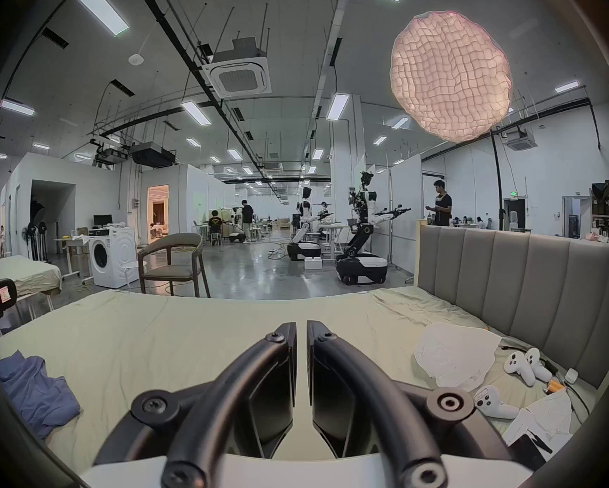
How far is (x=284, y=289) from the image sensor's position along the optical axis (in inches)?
101.21

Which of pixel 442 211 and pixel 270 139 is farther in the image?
pixel 270 139

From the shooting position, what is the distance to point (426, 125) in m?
1.015

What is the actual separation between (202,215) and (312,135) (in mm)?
5439

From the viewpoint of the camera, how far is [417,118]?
103.7 centimetres

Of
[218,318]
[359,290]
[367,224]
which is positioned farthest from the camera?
[367,224]

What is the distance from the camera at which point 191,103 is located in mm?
3124

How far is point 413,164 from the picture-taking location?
97.15 inches

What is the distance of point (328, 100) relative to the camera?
18.689 feet

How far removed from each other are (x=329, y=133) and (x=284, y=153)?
2384 millimetres

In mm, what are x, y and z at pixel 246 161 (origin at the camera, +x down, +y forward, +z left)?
(-3529, 7921, 2519)

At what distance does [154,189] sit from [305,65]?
23.194 feet

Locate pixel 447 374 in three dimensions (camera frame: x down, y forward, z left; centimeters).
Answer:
(31.1, 33.0, -33.4)

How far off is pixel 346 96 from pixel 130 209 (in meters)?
7.985

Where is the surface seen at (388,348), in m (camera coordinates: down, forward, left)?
(0.329, 0.539, -0.262)

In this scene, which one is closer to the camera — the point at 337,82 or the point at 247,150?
the point at 337,82

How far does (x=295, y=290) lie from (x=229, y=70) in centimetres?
347.1

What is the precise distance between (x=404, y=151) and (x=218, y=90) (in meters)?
9.272

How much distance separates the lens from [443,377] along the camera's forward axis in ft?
1.073

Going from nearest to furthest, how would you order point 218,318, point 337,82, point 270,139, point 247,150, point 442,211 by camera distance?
point 218,318 < point 442,211 < point 337,82 < point 247,150 < point 270,139

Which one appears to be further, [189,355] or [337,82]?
[337,82]

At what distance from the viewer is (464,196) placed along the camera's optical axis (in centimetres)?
709.2

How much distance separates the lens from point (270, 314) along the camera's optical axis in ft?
2.714
